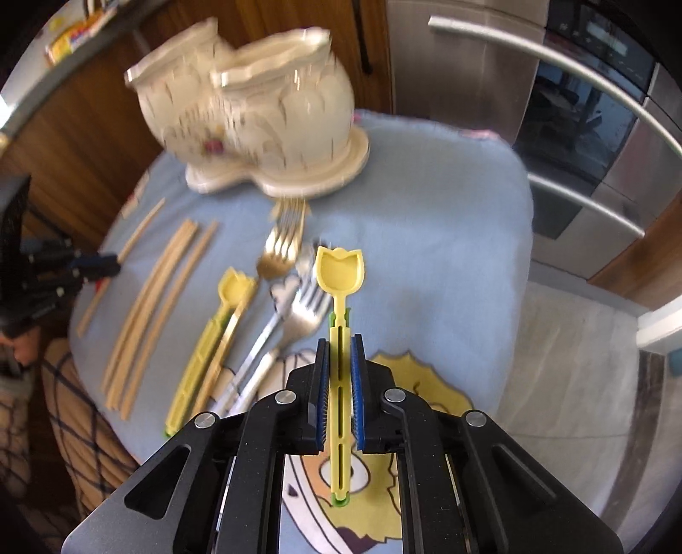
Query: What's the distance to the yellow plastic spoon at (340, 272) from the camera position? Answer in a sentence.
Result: From where the picture was taken, the yellow plastic spoon at (340, 272) is about 132mm away.
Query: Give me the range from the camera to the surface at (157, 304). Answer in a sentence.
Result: The surface at (157, 304) has a depth from the camera of 185mm.
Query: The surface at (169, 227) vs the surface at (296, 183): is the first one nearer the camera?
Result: no
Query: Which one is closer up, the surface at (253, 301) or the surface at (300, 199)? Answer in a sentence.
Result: Between the surface at (253, 301) and the surface at (300, 199), the one closer to the camera is the surface at (253, 301).
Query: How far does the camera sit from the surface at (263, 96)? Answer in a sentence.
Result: Measured from the camera, the surface at (263, 96) is 113mm away.
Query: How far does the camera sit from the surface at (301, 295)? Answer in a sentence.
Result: The image puts the surface at (301, 295) at a depth of 170mm.
